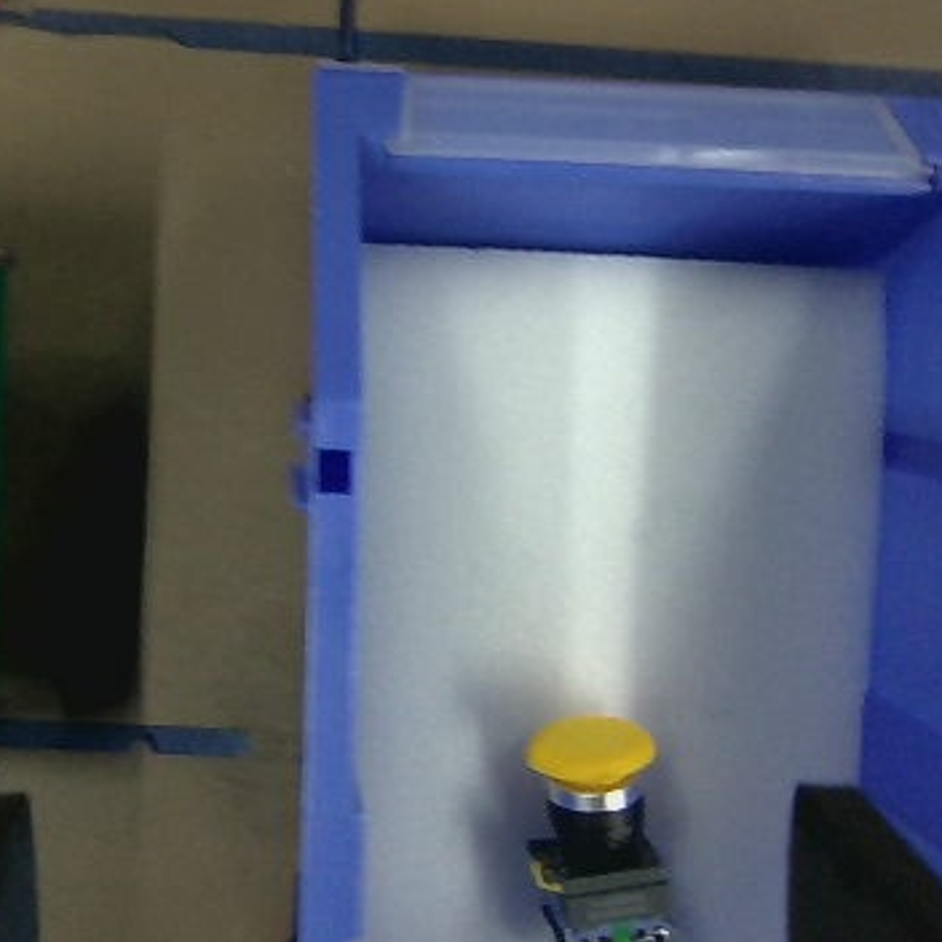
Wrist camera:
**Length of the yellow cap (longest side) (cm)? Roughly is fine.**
4

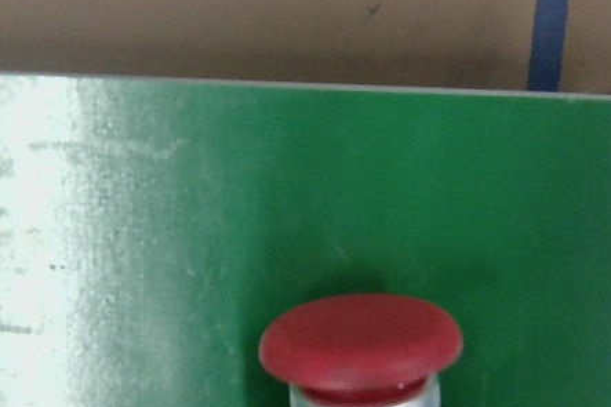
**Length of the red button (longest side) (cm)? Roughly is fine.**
4

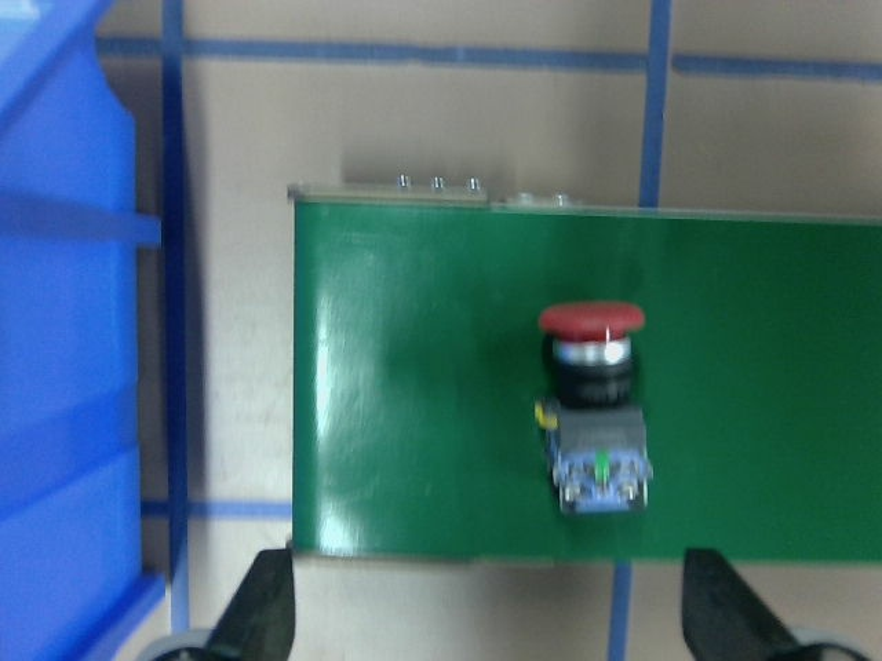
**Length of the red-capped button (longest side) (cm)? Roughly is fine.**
4

